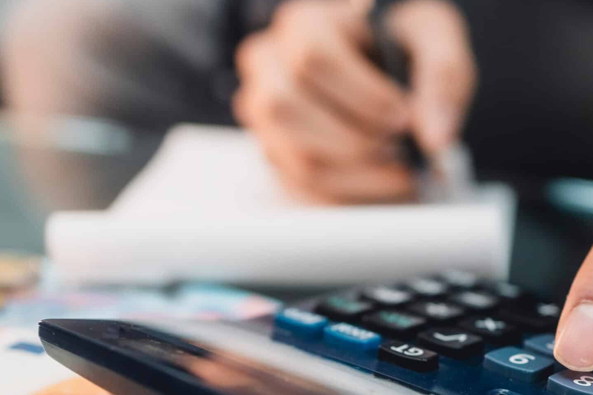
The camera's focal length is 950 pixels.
Taking depth into account, what's the distance between the calculator keypad at pixel x=573, y=393 and the gold coin at pixel x=2, y=270? Reply in plain English.
=> Straight-line distance, the calculator keypad at pixel x=573, y=393 to the gold coin at pixel x=2, y=270: 18.1 cm.
I wonder if the calculator keypad at pixel x=573, y=393 is further away from the camera than the paper at pixel x=273, y=233.
=> No
Let me know how far beyond pixel x=82, y=277 pixel x=340, y=164 sits along the viewing direction. Reply in plain English.
=> The difference in camera distance, pixel x=340, y=164 minus pixel x=82, y=277, is 9.4 cm.
Which lies at the greater depth: the gold coin at pixel x=2, y=270 or pixel x=353, y=96? Reply in plain English.
=> Of the pair the gold coin at pixel x=2, y=270 and pixel x=353, y=96, the one farther out is pixel x=353, y=96.
Q: distance between pixel x=340, y=164 and the paper at pixel x=273, y=233? Reply in plain English.
=> Pixel x=340, y=164 and the paper at pixel x=273, y=233 sit about 9.2 cm from each other.
Tell me how far into the scene pixel x=120, y=249 sits, measured from the camera. Reply in plain English.
=> The picture puts pixel x=120, y=249 at a depth of 28.1 cm.
